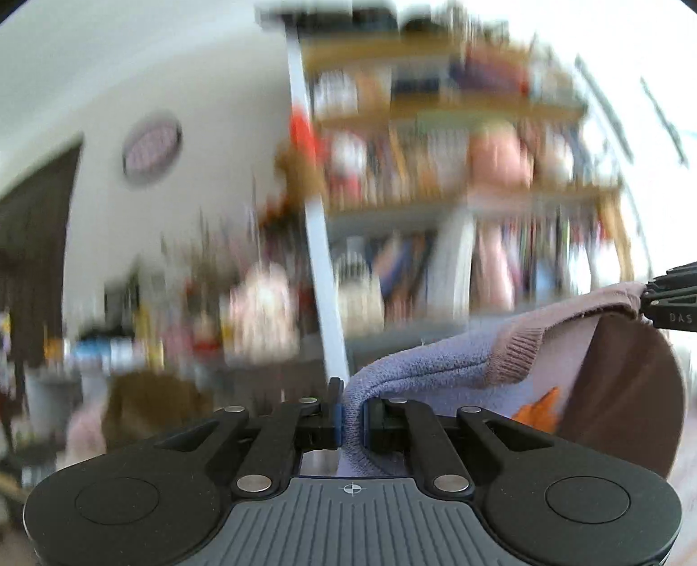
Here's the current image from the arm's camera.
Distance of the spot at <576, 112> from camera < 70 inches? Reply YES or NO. YES
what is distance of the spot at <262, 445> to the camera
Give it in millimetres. 73 millimetres
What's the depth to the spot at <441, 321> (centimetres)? 69.7 centimetres
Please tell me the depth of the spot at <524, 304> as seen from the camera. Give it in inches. 28.0 inches
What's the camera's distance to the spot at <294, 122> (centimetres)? 74.0 centimetres
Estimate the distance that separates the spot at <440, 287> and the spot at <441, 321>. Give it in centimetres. 7.6 centimetres
